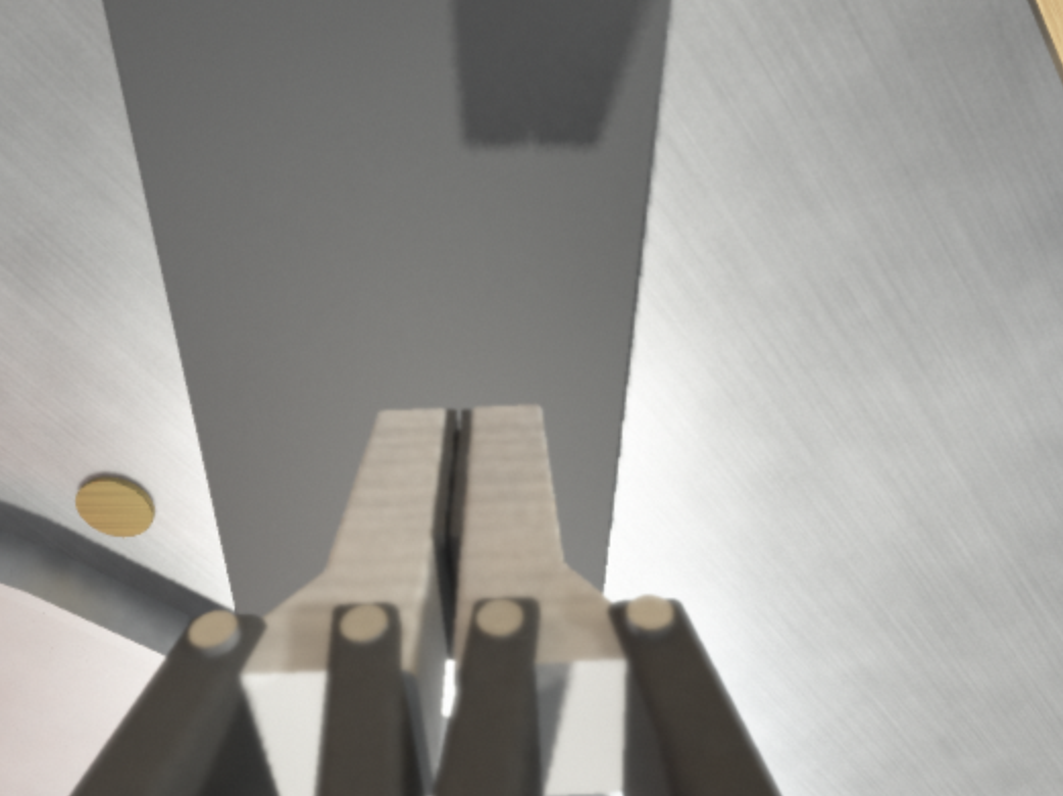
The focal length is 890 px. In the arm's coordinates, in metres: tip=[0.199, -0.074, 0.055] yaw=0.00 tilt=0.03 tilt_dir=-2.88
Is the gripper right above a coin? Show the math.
Coin: pixel (115, 507)
Going straight down, the gripper lands at: (486, 306)
Offset right in the picture ≈ -0.105 m
Offset up in the picture ≈ -0.074 m
Picture right, in the arm's axes = (cos(yaw), sin(yaw)) = (cos(0.00), sin(0.00)) = (1.000, 0.000)
Picture up, in the arm's axes = (-sin(yaw), cos(yaw)) = (0.000, 1.000)
Move = offset right × picture right + offset up × picture up = -0.105 × (1.000, 0.000) + (-0.074) × (0.000, 1.000) = (-0.105, -0.074) m
New position = tip + move = (0.199, -0.074) + (-0.105, -0.074) = (0.094, -0.148) m
Distance to move = √((-0.105)² + (-0.074)²) = 0.128 m
Lined up (within 0.02 m)? 0.128 ≥ 0.02, so no
